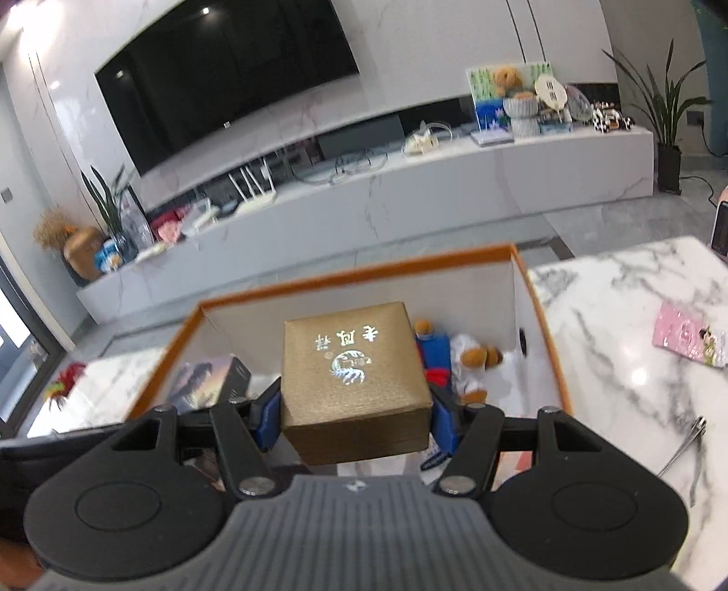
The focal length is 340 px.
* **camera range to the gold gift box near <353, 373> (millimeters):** 120
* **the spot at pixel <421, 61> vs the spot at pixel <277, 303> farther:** spot at pixel <421, 61>
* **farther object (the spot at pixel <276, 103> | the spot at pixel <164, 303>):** spot at pixel <164, 303>
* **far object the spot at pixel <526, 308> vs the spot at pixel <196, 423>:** spot at pixel <526, 308>
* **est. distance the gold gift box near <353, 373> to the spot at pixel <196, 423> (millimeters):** 57
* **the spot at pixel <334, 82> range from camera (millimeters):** 1195
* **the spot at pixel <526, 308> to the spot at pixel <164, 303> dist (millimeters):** 1956
